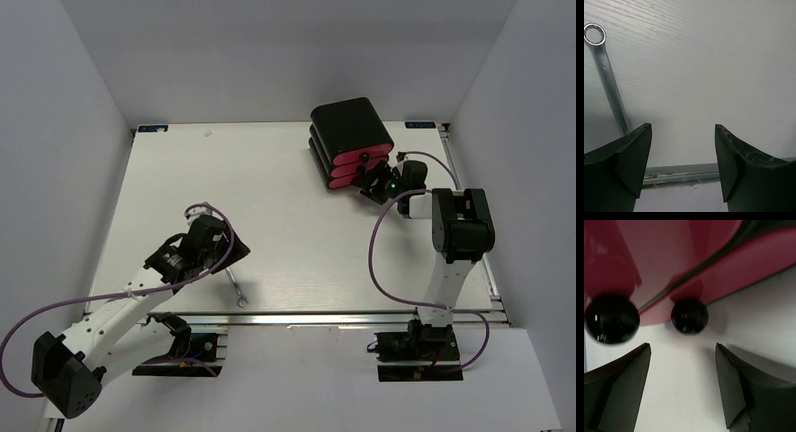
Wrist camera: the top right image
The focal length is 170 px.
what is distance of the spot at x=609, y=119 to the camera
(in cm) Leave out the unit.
22.5

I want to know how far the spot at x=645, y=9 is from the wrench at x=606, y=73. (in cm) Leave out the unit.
9.1

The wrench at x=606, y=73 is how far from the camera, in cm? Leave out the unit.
20.6

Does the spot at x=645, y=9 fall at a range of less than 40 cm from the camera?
Yes

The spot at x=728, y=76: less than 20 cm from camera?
No

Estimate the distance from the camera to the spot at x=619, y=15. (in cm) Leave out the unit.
19.7

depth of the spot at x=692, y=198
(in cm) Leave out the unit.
34.3

